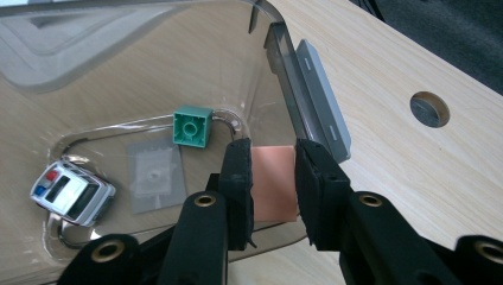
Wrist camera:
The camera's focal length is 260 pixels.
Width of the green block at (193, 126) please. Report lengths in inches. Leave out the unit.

1.4

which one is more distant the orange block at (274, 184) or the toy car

toy car

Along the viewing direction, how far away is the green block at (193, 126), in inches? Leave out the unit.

10.0

